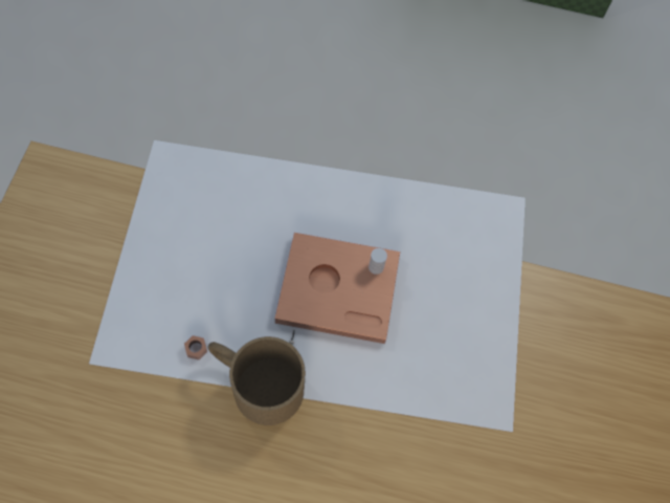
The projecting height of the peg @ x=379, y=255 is 38 millimetres.
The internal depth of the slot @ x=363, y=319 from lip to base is 3 millimetres.
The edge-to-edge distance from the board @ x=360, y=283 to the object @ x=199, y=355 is 92 millimetres.
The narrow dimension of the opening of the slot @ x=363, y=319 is 16 millimetres.
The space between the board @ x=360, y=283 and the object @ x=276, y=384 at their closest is 44 millimetres.
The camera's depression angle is 65°.
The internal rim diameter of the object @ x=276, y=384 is 80 millimetres.
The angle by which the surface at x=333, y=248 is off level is 0°.
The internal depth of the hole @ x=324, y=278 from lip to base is 12 millimetres.
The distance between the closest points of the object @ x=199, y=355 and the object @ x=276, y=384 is 18 millimetres.
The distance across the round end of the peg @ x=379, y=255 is 20 millimetres.
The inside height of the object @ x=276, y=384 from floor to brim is 77 millimetres.
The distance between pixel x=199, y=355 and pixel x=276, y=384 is 103 millimetres.
